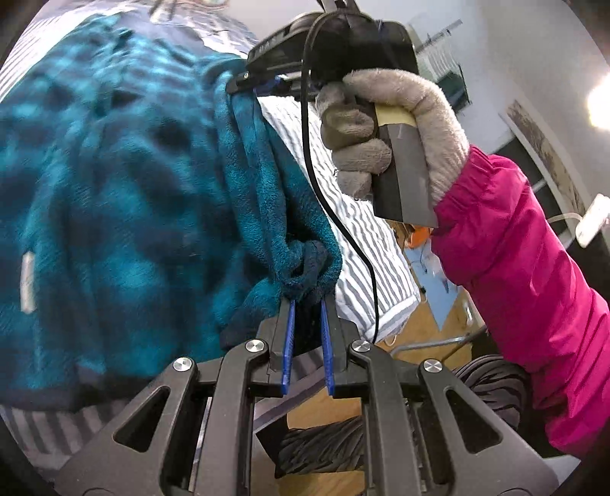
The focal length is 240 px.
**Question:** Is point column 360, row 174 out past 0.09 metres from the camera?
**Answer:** yes

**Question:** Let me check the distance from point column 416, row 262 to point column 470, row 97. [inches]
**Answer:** 105.6 inches

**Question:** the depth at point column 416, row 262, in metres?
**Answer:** 1.604 metres

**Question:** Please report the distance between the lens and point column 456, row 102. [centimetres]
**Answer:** 188.8 centimetres

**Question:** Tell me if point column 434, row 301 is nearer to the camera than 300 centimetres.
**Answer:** yes

